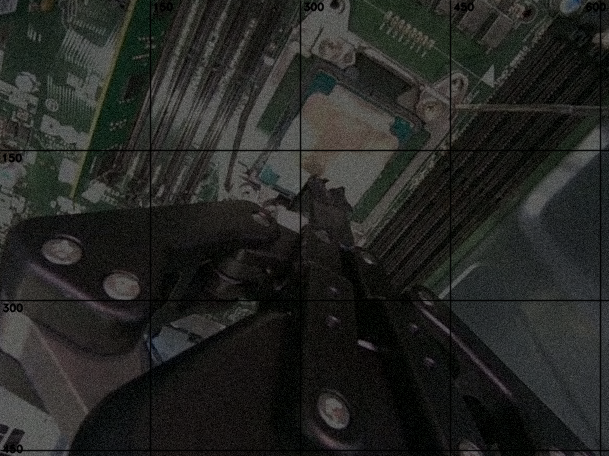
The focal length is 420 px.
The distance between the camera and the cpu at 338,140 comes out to 17cm.
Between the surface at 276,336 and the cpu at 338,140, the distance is 11cm.
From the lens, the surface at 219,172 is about 18cm away.
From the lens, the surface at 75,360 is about 6cm away.
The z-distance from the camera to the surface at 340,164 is 17cm.
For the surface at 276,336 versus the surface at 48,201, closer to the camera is the surface at 276,336.
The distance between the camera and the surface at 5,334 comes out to 7cm.
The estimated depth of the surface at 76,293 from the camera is 6cm.
